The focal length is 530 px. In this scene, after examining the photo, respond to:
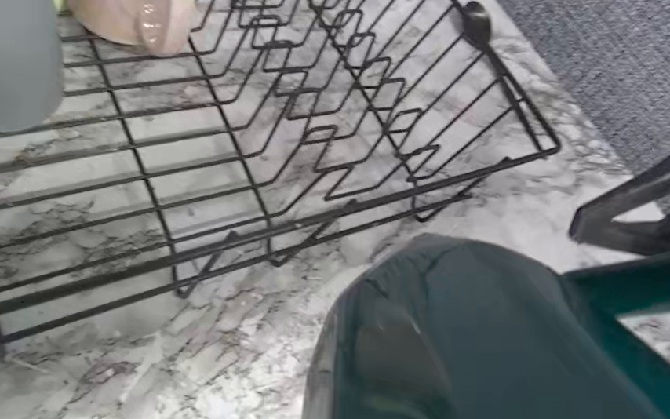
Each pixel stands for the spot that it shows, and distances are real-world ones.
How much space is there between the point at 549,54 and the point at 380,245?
0.474 metres

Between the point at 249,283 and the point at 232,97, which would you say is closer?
the point at 249,283

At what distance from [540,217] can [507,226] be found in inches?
2.04

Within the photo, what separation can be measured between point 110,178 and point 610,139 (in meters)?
0.644

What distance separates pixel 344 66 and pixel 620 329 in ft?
1.537

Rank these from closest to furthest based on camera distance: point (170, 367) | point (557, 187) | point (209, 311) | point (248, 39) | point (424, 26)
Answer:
point (170, 367) → point (209, 311) → point (248, 39) → point (557, 187) → point (424, 26)

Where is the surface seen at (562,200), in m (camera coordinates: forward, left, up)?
(0.582, -0.239, 0.008)

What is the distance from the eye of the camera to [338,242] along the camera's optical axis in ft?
1.403

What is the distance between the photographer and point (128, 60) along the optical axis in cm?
41.7

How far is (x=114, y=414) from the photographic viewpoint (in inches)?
11.62

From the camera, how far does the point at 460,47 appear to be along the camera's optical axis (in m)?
0.640

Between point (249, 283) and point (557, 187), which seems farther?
point (557, 187)

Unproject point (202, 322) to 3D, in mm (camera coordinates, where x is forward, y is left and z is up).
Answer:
(346, 90, -72)

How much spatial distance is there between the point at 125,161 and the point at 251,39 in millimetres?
175

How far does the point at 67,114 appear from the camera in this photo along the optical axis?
373 mm

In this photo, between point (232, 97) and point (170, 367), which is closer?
point (170, 367)

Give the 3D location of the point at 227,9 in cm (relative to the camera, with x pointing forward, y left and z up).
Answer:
(49.8, 10.4, 17.7)

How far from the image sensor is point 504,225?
523 mm

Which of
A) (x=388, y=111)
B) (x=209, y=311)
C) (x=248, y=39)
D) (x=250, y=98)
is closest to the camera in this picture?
(x=209, y=311)

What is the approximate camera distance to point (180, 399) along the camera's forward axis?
316 millimetres

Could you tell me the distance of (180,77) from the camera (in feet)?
1.429

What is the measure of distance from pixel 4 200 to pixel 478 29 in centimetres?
54.1

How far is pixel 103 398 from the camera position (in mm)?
297
